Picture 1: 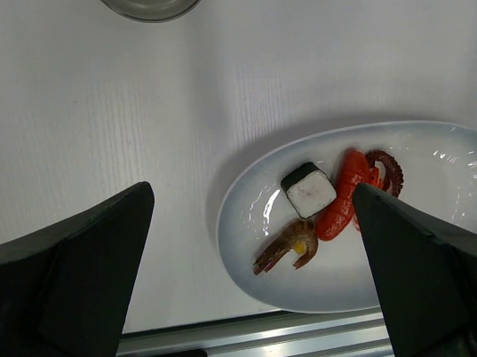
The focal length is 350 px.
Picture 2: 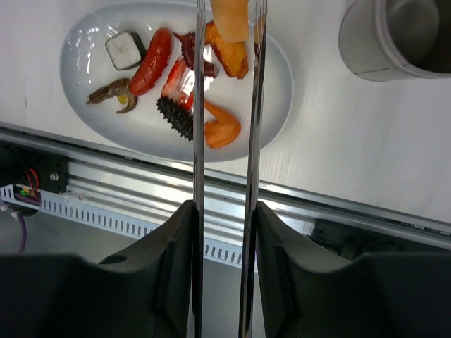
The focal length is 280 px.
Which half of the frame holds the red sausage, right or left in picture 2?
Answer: left
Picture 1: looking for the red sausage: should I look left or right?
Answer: right
